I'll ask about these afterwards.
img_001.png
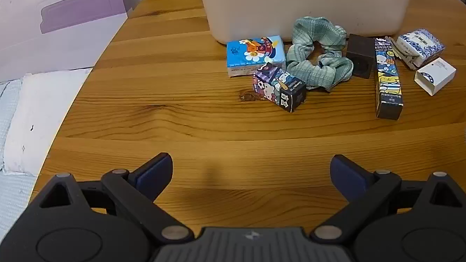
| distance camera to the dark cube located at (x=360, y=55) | 26.3 cm |
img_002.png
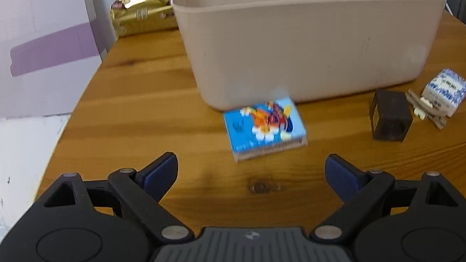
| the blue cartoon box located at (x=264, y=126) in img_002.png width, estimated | 6.5 cm |
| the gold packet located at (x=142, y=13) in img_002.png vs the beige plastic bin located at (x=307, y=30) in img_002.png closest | The beige plastic bin |
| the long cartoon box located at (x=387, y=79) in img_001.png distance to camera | 24.4 cm |
